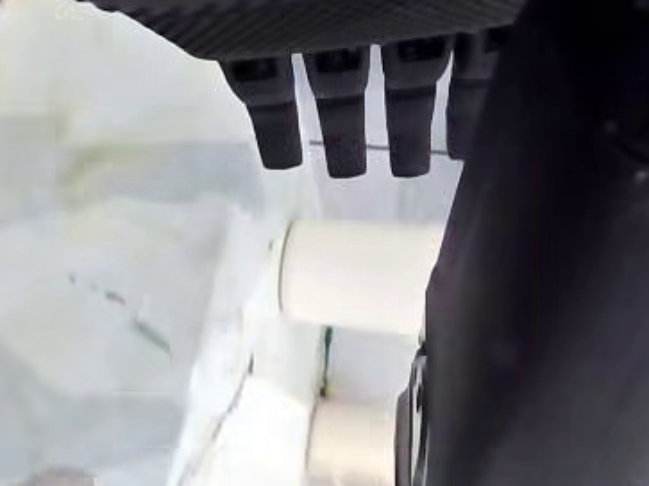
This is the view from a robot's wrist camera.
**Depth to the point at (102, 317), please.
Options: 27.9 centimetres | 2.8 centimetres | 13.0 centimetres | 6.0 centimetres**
27.9 centimetres

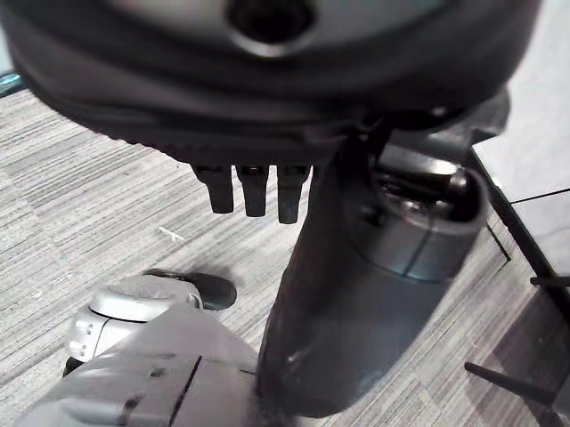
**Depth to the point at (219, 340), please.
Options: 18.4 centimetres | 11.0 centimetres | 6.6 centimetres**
18.4 centimetres

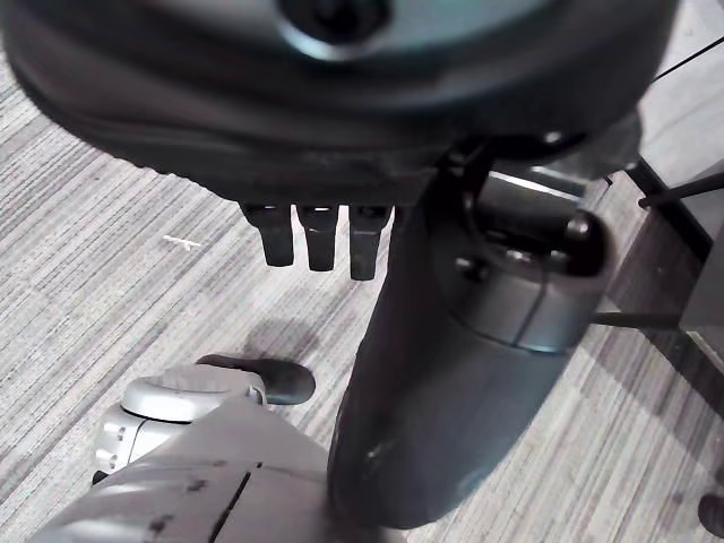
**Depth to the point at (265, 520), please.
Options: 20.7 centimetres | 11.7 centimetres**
11.7 centimetres

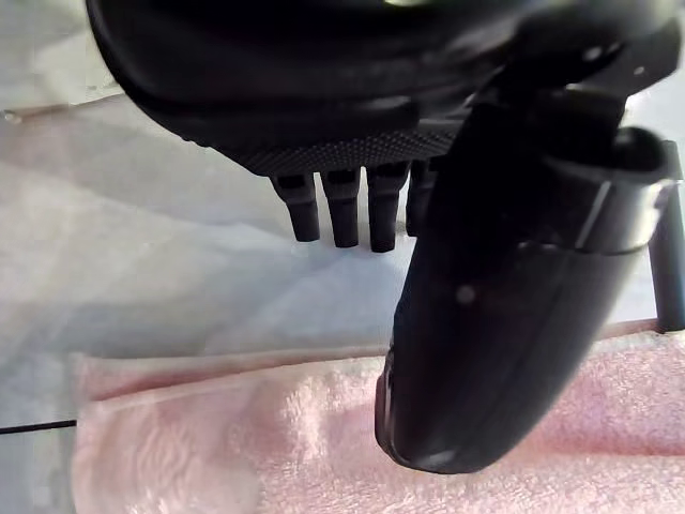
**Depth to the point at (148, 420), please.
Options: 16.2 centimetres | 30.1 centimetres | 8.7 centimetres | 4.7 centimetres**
16.2 centimetres

